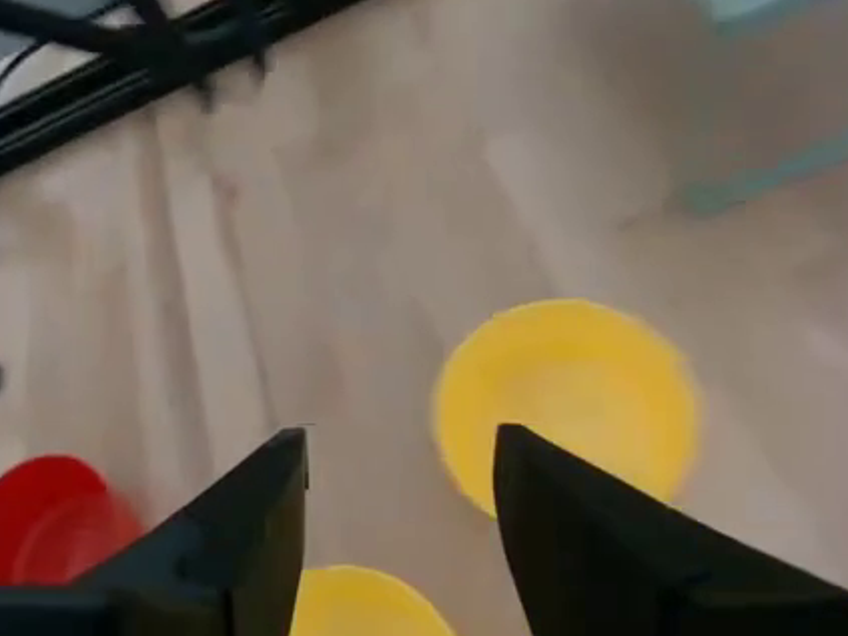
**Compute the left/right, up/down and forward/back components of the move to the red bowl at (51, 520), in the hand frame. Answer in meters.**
Left: 0.194 m, down: 0.203 m and forward: 0.258 m.

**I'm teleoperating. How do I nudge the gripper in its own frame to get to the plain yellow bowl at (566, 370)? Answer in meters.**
Right: 0.117 m, down: 0.084 m and forward: 0.230 m.

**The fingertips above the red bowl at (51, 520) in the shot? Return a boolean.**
True.

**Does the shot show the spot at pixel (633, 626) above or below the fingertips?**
Below.

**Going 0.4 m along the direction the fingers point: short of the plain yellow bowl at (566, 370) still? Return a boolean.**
False

